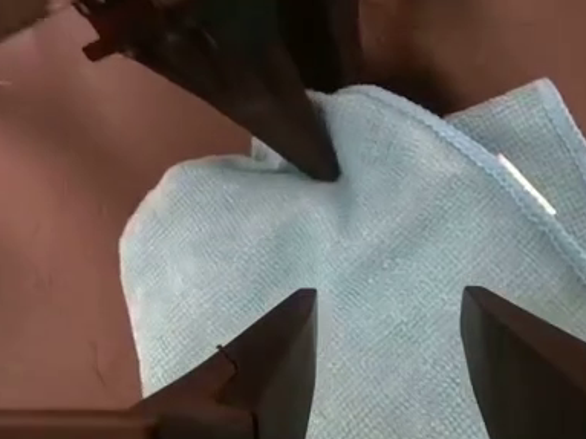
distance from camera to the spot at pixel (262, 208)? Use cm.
17.4 cm
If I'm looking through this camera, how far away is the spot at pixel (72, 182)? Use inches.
9.4 in
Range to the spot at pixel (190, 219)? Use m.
0.178 m
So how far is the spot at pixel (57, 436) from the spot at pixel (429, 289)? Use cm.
12.6 cm
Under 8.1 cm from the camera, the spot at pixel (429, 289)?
No
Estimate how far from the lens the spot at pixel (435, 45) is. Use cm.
17.9 cm
